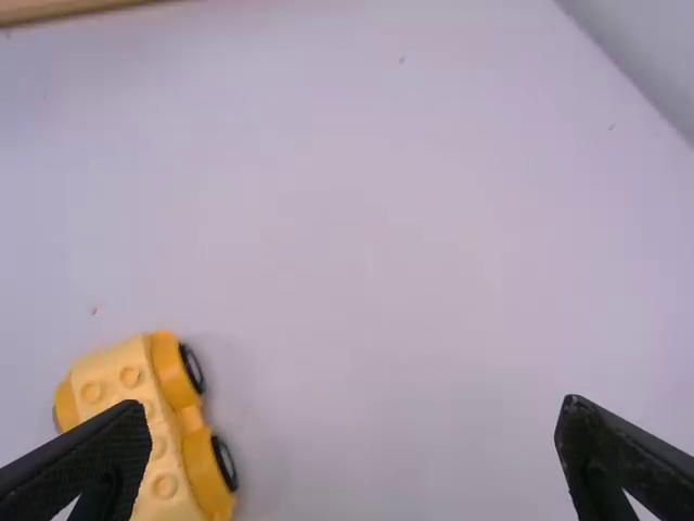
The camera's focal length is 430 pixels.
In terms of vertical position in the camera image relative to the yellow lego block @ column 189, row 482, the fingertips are further up.
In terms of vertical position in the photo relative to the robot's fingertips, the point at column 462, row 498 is further down.
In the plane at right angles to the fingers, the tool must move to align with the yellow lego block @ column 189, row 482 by 6.5 centimetres left and 8.0 centimetres down.
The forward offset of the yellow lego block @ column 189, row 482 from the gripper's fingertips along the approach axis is 4.5 centimetres.
